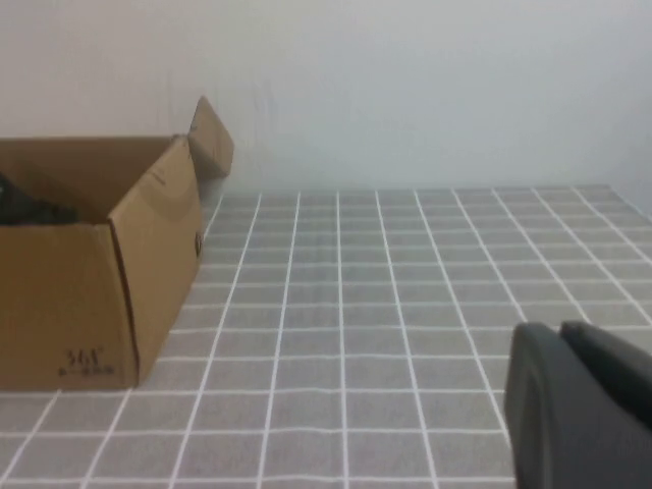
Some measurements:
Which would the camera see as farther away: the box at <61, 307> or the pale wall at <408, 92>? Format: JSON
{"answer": "pale wall"}
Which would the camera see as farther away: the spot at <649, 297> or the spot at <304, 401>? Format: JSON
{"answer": "spot at <649, 297>"}
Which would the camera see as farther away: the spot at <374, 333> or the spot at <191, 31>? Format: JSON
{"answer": "spot at <191, 31>"}
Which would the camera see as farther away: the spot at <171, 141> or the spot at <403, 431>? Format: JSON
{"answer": "spot at <171, 141>"}
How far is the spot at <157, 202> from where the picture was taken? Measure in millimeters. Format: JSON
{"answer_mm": 448}
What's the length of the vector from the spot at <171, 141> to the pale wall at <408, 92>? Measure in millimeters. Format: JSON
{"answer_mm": 308}
